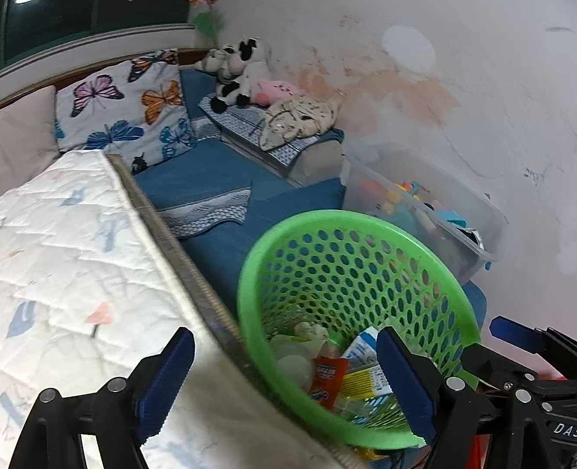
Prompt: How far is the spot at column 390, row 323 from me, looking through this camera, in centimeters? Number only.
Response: 37.1

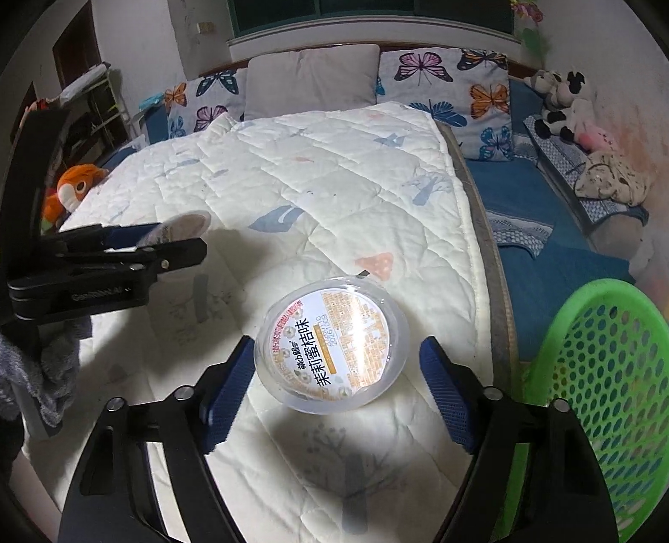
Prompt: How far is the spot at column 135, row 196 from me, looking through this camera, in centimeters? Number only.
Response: 32.6

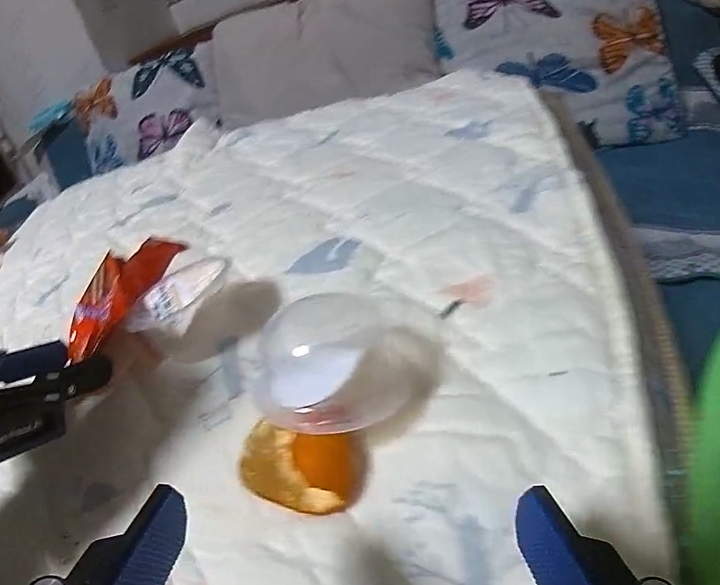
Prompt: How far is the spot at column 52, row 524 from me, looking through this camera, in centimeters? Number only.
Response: 19.1

